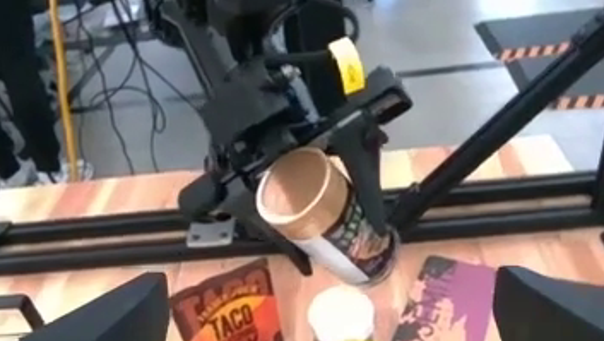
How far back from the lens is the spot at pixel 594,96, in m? 2.11 m
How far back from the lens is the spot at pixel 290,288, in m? 0.55 m
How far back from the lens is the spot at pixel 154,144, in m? 2.32 m
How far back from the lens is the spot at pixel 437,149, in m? 0.72 m
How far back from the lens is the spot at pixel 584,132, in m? 1.92 m
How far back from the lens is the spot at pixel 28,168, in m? 2.26 m
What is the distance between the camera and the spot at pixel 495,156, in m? 0.69 m
